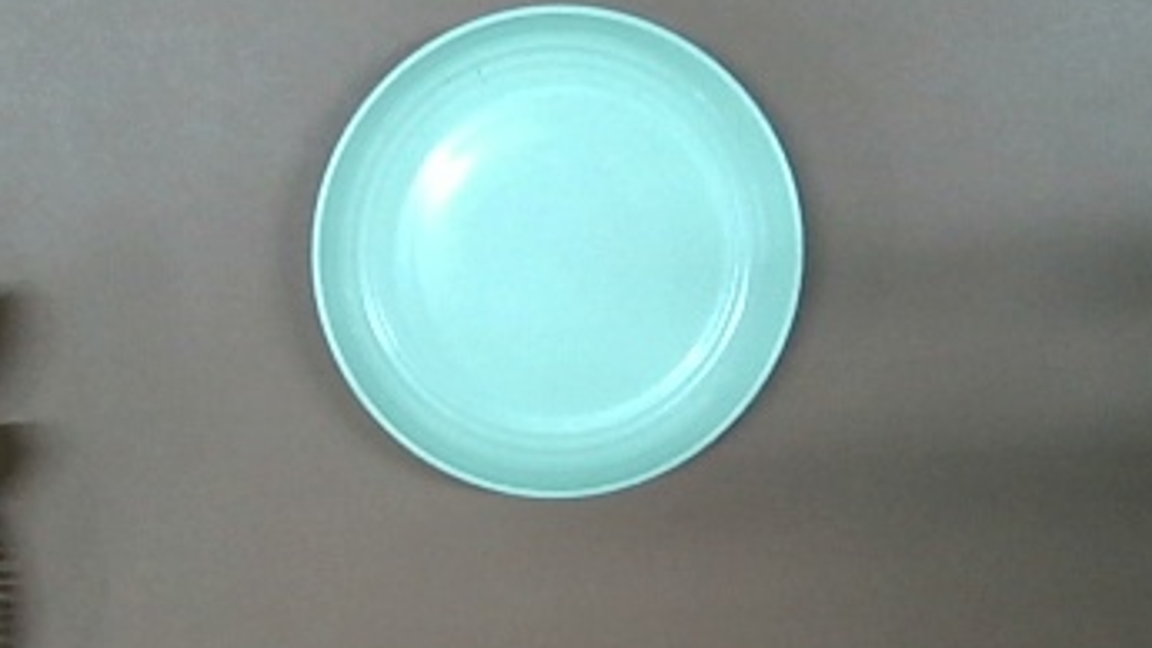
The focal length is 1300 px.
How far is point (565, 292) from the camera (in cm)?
54.4
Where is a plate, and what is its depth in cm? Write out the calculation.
Location: (555, 215)
Endpoints: (315, 252), (803, 252)
Size in the image = 803 - 315 = 488 px
True size ≈ 19.8 cm
Distance from the camera = focal length × true size / size in the image = 1300 × 19.8 / 488 = 52.7 cm
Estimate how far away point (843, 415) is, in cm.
55.8
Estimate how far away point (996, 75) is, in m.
0.530
